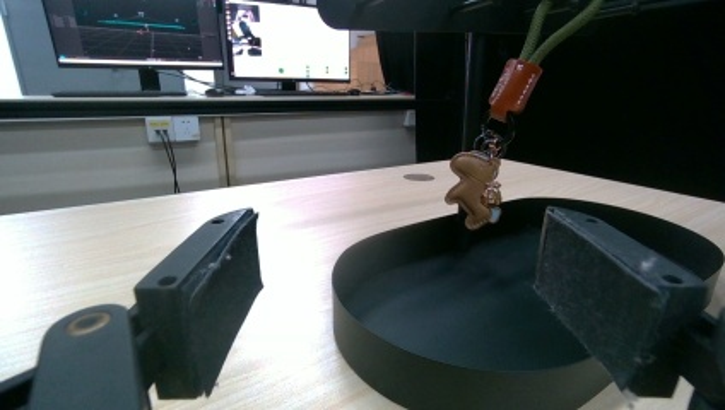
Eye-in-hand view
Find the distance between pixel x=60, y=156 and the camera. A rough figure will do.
It's 1174 millimeters away.

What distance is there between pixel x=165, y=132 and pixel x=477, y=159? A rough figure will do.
The distance is about 1305 millimeters.

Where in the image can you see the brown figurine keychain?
x=474, y=187

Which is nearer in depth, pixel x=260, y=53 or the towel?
The camera can't see the towel from here.

